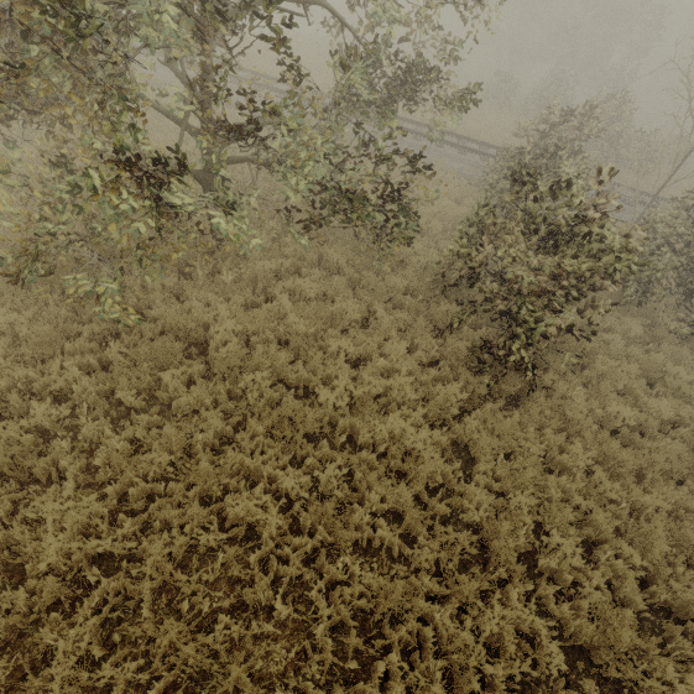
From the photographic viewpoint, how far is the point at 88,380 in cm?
581

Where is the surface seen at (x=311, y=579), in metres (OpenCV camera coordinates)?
(-0.44, 2.87, 4.93)

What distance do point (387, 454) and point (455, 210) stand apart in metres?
9.32

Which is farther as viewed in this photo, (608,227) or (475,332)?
(475,332)

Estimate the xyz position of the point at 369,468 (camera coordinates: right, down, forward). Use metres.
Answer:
(0.34, 1.82, 5.99)

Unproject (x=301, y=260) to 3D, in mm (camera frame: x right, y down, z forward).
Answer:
(-1088, -2076, 9459)

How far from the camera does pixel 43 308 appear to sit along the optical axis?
6575mm

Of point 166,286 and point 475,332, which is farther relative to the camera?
point 475,332

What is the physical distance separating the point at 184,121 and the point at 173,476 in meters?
4.86

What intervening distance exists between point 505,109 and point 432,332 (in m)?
24.4

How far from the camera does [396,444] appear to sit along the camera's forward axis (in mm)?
6232

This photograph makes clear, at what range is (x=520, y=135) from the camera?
13.5 metres

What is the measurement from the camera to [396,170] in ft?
46.6

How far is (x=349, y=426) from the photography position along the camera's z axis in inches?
253

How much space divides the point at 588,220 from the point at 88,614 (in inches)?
320

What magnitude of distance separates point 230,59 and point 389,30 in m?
2.80

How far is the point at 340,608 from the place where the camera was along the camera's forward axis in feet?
14.8

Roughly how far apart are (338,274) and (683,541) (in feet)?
25.1

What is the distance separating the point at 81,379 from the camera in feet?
19.5

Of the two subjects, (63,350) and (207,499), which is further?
(63,350)

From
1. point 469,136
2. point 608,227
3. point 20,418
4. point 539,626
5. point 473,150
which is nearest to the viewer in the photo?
point 539,626

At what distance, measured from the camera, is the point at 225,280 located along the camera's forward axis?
7873mm

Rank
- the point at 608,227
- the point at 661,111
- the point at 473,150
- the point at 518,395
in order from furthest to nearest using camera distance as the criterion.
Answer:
the point at 661,111 > the point at 473,150 > the point at 518,395 > the point at 608,227
